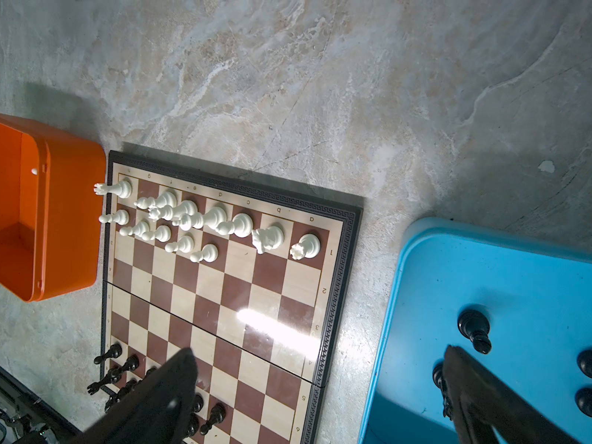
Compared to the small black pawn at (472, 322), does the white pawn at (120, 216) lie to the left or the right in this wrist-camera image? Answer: left
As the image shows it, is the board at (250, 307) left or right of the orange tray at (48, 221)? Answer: right
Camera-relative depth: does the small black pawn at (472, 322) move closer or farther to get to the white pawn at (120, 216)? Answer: farther
